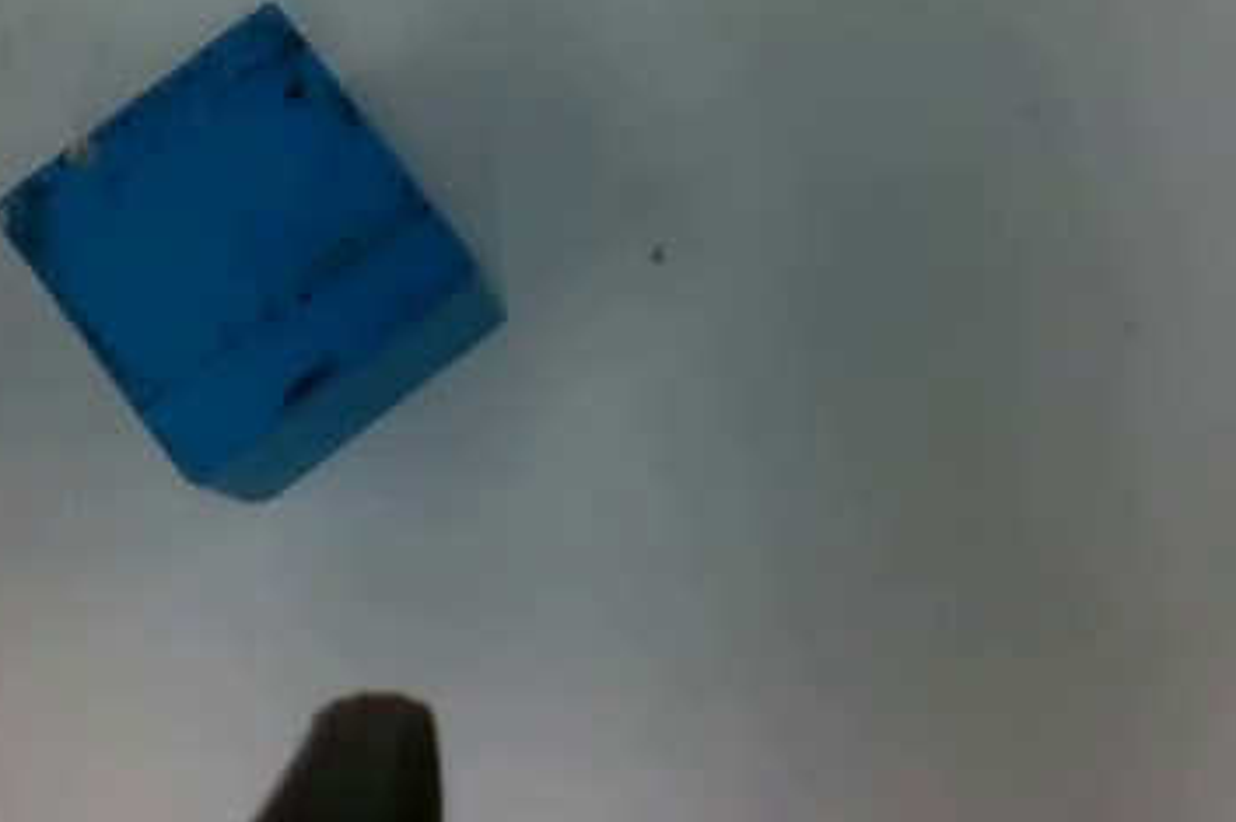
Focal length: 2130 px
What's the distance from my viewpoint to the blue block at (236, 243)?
The blue block at (236, 243) sits 29.0 cm from the camera.
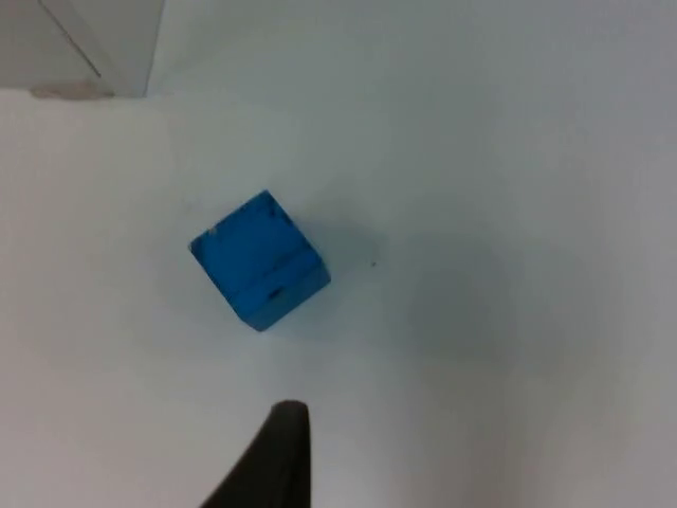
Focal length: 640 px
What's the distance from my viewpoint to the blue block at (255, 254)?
The blue block at (255, 254) sits 31.4 cm from the camera.
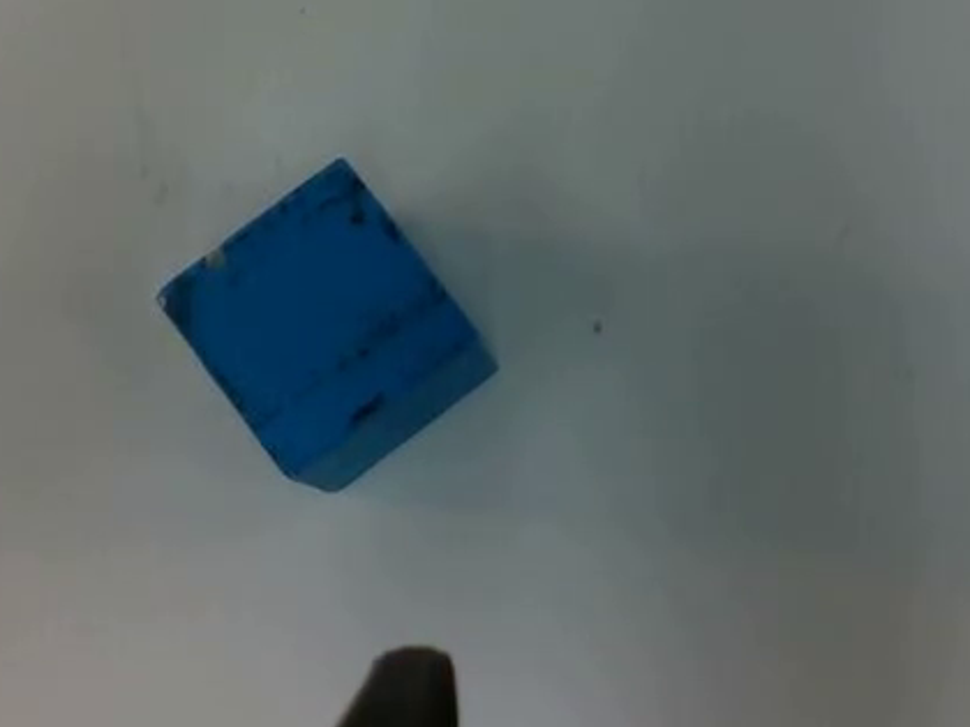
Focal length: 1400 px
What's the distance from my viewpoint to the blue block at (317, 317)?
The blue block at (317, 317) sits 28.8 cm from the camera.
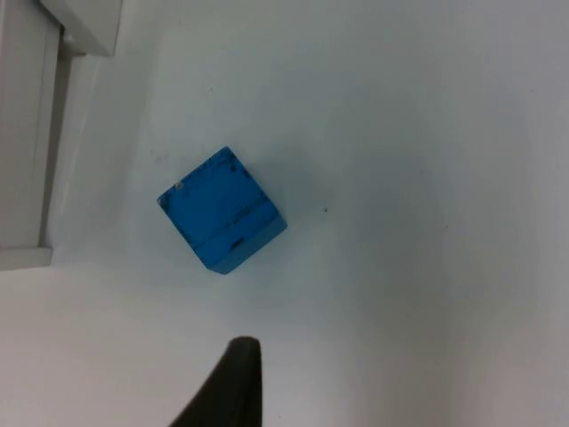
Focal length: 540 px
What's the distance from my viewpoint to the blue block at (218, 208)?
The blue block at (218, 208) sits 28.9 cm from the camera.
